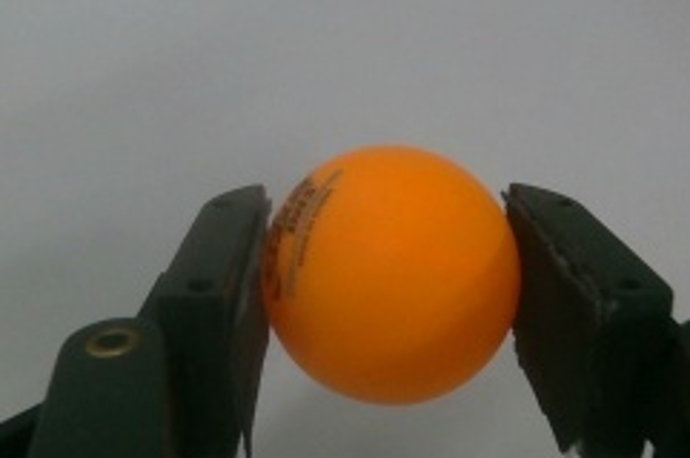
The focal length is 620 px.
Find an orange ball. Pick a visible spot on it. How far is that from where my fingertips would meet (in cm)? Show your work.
Where the fingertips would meet: at (379, 239), depth ~ 11.4 cm
Orange ball: at (390, 261), depth ~ 7.0 cm
Ahead = object depth - fingertip depth = 7.0 - 11.4 = -4.4 cm
Right of the fingertips ~ -0.2 cm
Down from the fingertips ~ 0.0 cm
Distance = sqrt(ahead**2 + right**2 + down**2) = sqrt((-4.4)**2 + (-0.2)**2 + 0.0**2) = 4.4 cm
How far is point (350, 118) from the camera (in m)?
0.211
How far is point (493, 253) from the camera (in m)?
0.078
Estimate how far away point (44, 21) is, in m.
0.212
